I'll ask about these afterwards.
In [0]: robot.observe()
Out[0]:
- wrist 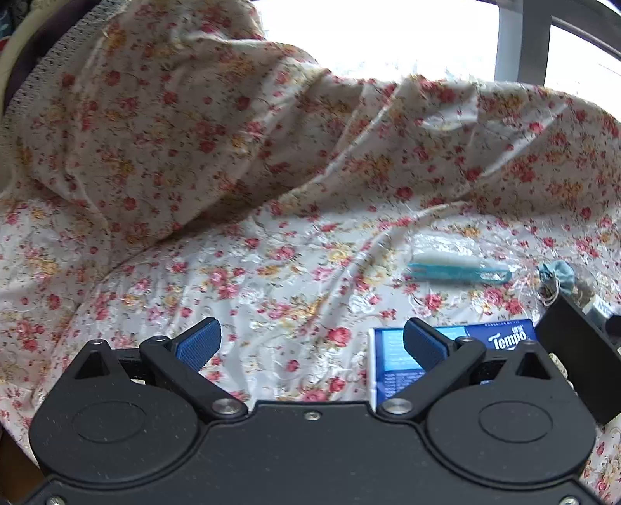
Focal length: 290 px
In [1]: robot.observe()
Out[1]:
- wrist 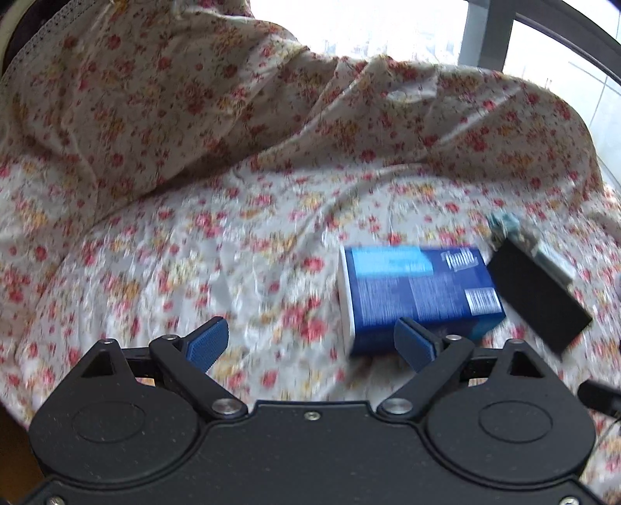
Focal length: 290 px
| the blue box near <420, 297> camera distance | 24.2 cm |
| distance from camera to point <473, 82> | 38.9 cm |
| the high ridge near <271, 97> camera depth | 43.3 cm |
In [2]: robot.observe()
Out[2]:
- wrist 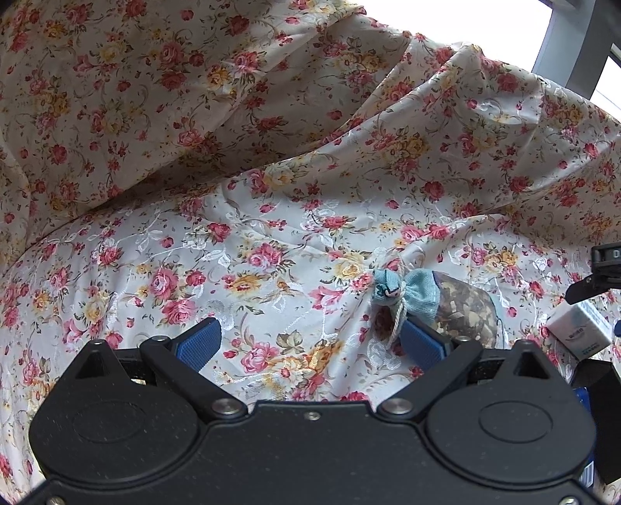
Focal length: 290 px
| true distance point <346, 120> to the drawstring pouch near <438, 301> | 21.0 cm |
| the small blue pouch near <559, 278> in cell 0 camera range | 25.2 cm |
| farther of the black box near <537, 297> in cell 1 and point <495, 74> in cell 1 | Point <495, 74> in cell 1 |
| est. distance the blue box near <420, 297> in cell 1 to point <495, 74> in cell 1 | 45.8 cm |
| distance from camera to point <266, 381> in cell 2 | 17.9 cm |
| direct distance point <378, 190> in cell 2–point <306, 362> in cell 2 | 19.7 cm |
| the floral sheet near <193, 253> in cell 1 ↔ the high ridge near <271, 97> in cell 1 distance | 28.7 cm |
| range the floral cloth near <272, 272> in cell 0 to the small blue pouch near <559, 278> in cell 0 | 36.1 cm |
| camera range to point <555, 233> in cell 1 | 38.6 cm |
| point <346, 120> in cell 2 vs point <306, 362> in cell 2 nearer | Point <306, 362> in cell 2 |
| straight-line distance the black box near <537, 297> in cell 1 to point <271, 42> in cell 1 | 54.5 cm |
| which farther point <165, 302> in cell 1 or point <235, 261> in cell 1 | Point <235, 261> in cell 1 |
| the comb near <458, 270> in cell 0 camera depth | 30.7 cm |
